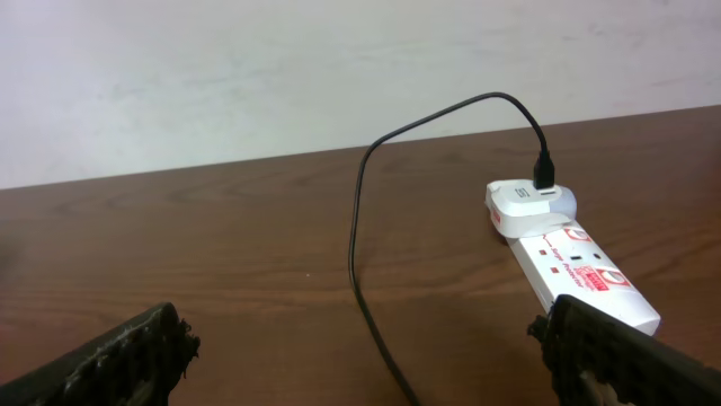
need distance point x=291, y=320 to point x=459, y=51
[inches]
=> Looks like 17.2 in.
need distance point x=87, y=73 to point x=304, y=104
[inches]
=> Looks like 13.7 in.
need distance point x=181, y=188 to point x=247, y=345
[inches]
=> Looks like 14.7 in.
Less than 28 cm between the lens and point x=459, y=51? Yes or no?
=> no
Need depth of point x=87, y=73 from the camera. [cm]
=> Somewhere near 57.4 cm.
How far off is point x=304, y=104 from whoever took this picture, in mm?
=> It's 582 mm away.
